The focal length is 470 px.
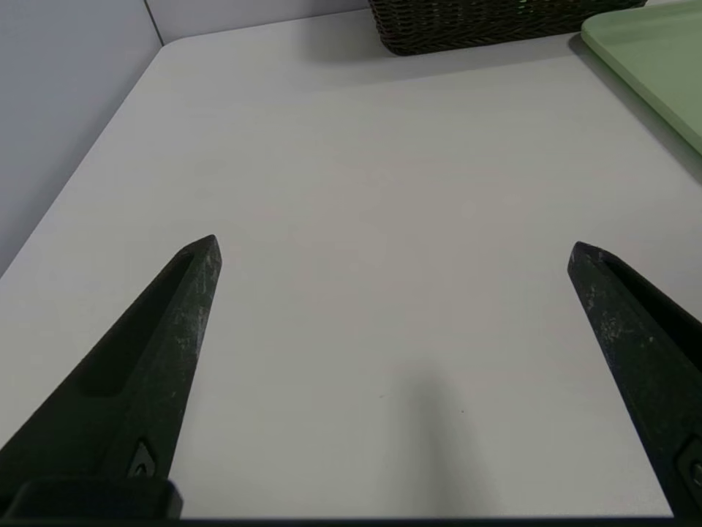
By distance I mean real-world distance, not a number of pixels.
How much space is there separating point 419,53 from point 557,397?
35.7cm

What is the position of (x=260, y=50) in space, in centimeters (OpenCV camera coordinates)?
(-9.8, -23.1, 51.3)

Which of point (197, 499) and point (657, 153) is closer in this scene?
point (197, 499)

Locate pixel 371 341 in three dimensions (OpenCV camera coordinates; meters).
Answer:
(0.010, 0.036, 0.215)

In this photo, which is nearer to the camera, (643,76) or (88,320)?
(88,320)

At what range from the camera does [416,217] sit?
273mm

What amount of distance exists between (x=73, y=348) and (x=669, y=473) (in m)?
0.253

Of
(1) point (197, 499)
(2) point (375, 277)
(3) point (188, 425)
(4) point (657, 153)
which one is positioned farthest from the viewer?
(4) point (657, 153)

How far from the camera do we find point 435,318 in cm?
21.8

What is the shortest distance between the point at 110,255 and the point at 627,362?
0.930ft

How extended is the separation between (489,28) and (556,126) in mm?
155

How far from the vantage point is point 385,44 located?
0.447 m

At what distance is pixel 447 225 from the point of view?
263 mm

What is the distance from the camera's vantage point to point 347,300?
23.5cm

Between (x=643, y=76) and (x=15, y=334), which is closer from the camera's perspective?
(x=15, y=334)

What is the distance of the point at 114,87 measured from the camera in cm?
46.8

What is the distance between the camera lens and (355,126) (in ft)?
1.176

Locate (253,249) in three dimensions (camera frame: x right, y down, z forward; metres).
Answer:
(-0.056, -0.008, 0.274)

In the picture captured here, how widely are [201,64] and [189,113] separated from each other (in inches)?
4.54

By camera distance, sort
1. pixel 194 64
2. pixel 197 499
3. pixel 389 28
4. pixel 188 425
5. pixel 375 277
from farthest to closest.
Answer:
pixel 194 64, pixel 389 28, pixel 375 277, pixel 188 425, pixel 197 499

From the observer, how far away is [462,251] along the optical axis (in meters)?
0.247

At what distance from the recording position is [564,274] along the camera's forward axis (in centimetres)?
22.5

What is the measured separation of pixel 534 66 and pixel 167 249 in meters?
0.322
